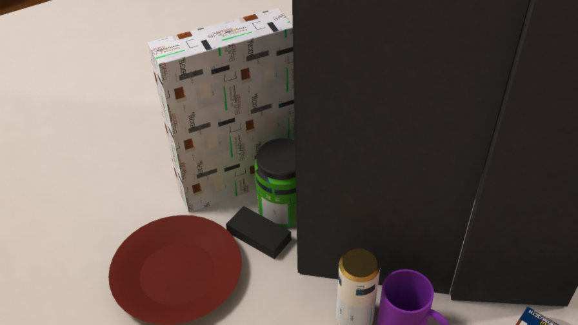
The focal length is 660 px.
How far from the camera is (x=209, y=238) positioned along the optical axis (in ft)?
3.406

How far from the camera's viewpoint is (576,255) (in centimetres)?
86.3

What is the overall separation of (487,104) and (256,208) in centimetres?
48.7

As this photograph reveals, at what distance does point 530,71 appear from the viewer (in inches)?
26.00

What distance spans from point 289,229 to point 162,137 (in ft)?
1.063

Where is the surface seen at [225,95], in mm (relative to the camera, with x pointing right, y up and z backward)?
(-92, 97, -956)

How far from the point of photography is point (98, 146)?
1207 mm

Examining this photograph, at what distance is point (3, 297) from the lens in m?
0.983

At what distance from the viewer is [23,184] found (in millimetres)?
1143

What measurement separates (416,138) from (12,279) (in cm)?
65.1

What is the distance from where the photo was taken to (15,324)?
37.45 inches

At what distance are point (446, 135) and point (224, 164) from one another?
41.1cm

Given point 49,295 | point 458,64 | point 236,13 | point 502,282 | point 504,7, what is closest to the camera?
point 504,7

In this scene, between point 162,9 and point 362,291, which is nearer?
point 362,291

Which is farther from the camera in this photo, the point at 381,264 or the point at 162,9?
the point at 162,9

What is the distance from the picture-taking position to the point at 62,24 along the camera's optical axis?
1485mm

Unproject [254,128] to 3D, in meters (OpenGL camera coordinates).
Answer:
(-0.054, 0.054, -1.024)

